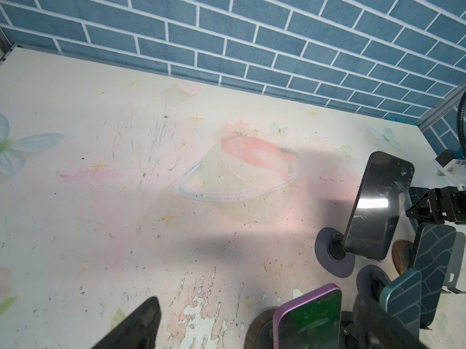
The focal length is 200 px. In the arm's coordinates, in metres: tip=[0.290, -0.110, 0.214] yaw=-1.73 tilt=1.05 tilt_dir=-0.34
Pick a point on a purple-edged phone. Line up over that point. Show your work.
Purple-edged phone: pixel (306, 319)
Spot straight below the gripper: (205, 317)
Offset right in the image ≈ 0.073 m
Offset up in the image ≈ -0.005 m
Image right, in the arm's axes = (cos(yaw), sin(yaw)) = (cos(-1.73), sin(-1.73)) = (-0.159, -0.987)
Image up, in the arm's axes = (-sin(yaw), cos(yaw)) = (0.987, -0.159)
Move = offset right · image right + offset up · image up = 0.073 · (-0.159, -0.987) + (-0.005) · (0.987, -0.159) = (-0.017, -0.071) m
New position = tip + move = (0.290, -0.110) + (-0.017, -0.071) = (0.273, -0.181) m
Distance to move = √((-0.017)² + (-0.071)²) = 0.073 m
Lined up before the move (within 0.02 m)? 0.073 ≥ 0.02, so no
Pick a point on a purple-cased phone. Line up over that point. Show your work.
Purple-cased phone: pixel (330, 287)
Spot straight below the gripper: (205, 317)
Offset right in the image ≈ 0.093 m
Offset up in the image ≈ 0.018 m
Image right, in the arm's axes = (cos(yaw), sin(yaw)) = (cos(-1.73), sin(-1.73)) = (-0.159, -0.987)
Image up, in the arm's axes = (-sin(yaw), cos(yaw)) = (0.987, -0.159)
Move = offset right · image right + offset up · image up = 0.093 · (-0.159, -0.987) + 0.018 · (0.987, -0.159) = (0.003, -0.095) m
New position = tip + move = (0.290, -0.110) + (0.003, -0.095) = (0.293, -0.205) m
Distance to move = √(0.003² + (-0.095)²) = 0.095 m
Lined up before the move (within 0.02 m)? 0.095 ≥ 0.02, so no
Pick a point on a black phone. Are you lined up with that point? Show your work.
Black phone: pixel (390, 172)
Spot straight below the gripper: (205, 317)
Offset right in the image ≈ 0.231 m
Offset up in the image ≈ 0.169 m
Image right, in the arm's axes = (cos(yaw), sin(yaw)) = (cos(-1.73), sin(-1.73)) = (-0.159, -0.987)
Image up, in the arm's axes = (-sin(yaw), cos(yaw)) = (0.987, -0.159)
Move = offset right · image right + offset up · image up = 0.231 · (-0.159, -0.987) + 0.169 · (0.987, -0.159) = (0.130, -0.255) m
New position = tip + move = (0.290, -0.110) + (0.130, -0.255) = (0.420, -0.365) m
Distance to move = √(0.130² + (-0.255)²) = 0.286 m
Lined up (within 0.02 m)? 0.286 ≥ 0.02, so no
